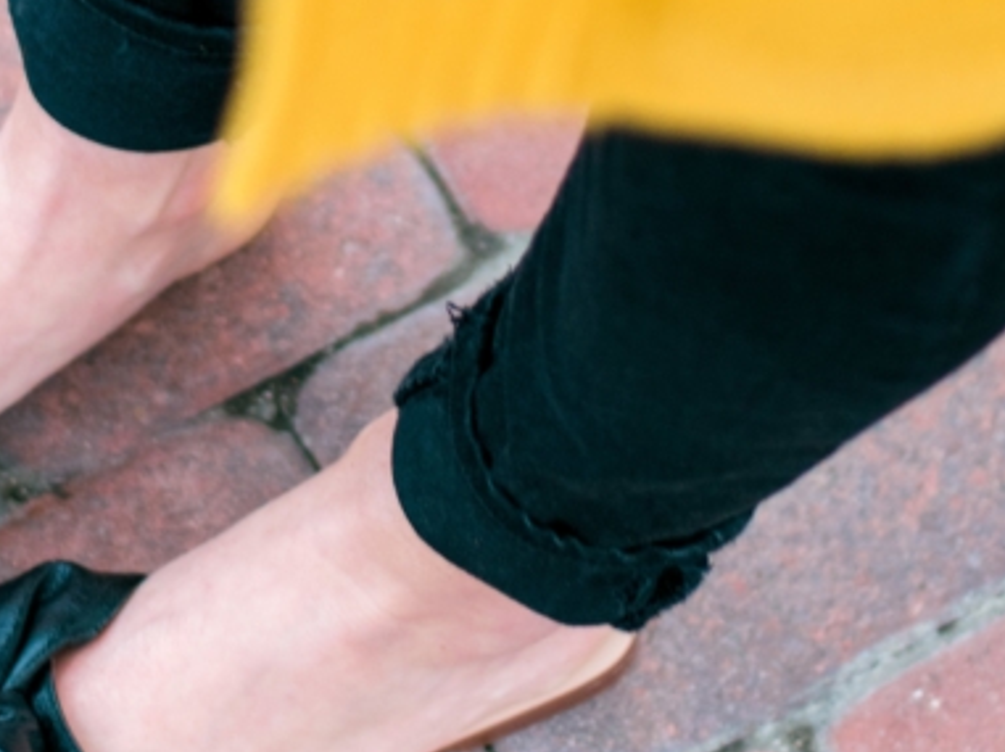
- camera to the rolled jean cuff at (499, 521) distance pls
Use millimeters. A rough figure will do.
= 1038
